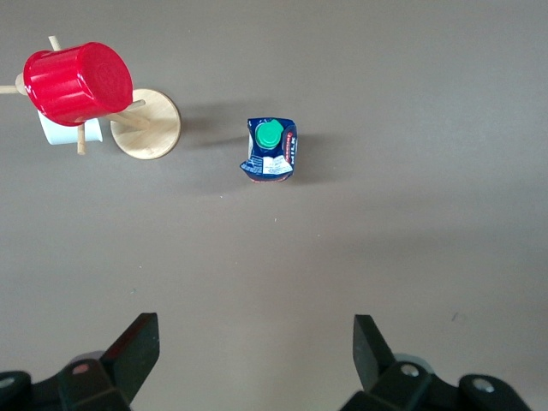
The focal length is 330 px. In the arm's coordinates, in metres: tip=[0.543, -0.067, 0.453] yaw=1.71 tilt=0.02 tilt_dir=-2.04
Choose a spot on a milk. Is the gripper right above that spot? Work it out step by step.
Milk: pixel (270, 149)
Where the gripper would land: (275, 223)
Error right in the image ≈ -0.001 m
Error up in the image ≈ 0.117 m
Image right, in the arm's axes = (cos(yaw), sin(yaw)) = (cos(1.71), sin(1.71)) = (-0.139, 0.990)
Image up, in the arm's axes = (-sin(yaw), cos(yaw)) = (-0.990, -0.139)
Move = error right * image right + error up * image up = -0.001 * (-0.139, 0.990) + 0.117 * (-0.990, -0.139) = (-0.116, -0.017) m
Target = tip + move = (0.543, -0.067) + (-0.116, -0.017) = (0.427, -0.084) m
Distance to move = sqrt((-0.116)^2 + (-0.017)^2) = 0.117 m
Lined up (within 0.02 m)? 0.117 >= 0.02, so no
